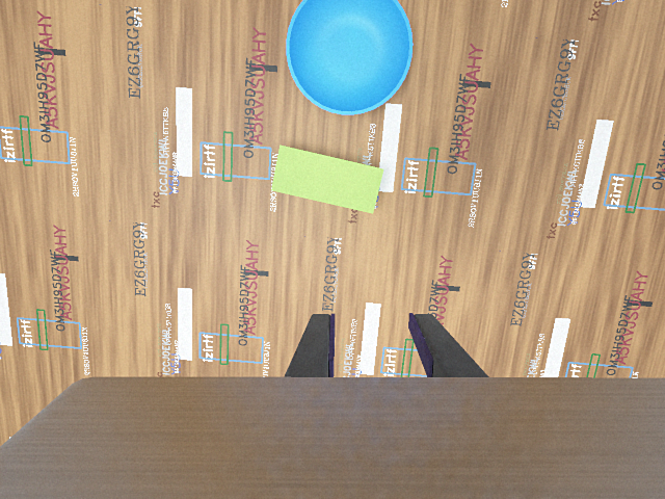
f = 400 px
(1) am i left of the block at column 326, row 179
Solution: No
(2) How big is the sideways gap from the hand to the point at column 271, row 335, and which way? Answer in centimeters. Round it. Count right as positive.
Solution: -9
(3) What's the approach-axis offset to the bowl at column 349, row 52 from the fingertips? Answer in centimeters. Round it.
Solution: 29
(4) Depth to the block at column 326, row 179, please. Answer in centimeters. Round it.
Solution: 38
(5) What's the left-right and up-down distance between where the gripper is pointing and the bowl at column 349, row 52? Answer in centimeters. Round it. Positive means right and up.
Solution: [+0, +14]
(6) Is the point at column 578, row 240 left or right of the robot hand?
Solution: right
